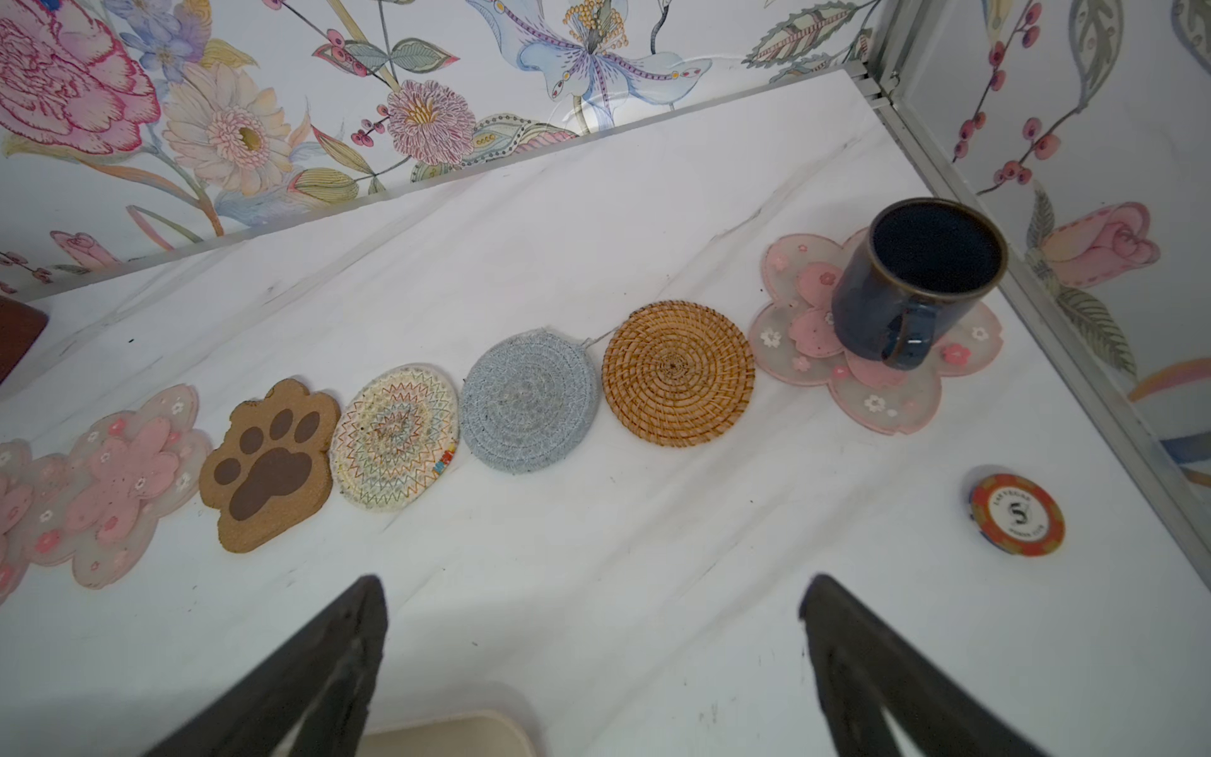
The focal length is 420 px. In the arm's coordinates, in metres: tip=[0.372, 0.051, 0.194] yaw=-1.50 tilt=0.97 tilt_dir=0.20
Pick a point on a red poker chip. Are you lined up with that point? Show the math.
Red poker chip: pixel (1017, 515)
Going straight down, the gripper lands at: (642, 600)
Gap right in the picture ≈ 0.205 m
Gap up in the picture ≈ 0.037 m
Picture right, in the arm's axes = (cos(yaw), sin(yaw)) = (cos(-1.50), sin(-1.50)) = (0.071, -0.997)
Picture up, in the arm's axes = (-sin(yaw), cos(yaw)) = (0.997, 0.071)
Move = gap right · picture right + gap up · picture up = 0.205 · (0.071, -0.997) + 0.037 · (0.997, 0.071) = (0.051, -0.202) m
Target = tip + move = (0.372, 0.051) + (0.051, -0.202) = (0.423, -0.151) m
Length of the move = √(0.051² + (-0.202)²) = 0.208 m
Lined up (within 0.02 m)? 0.208 ≥ 0.02, so no
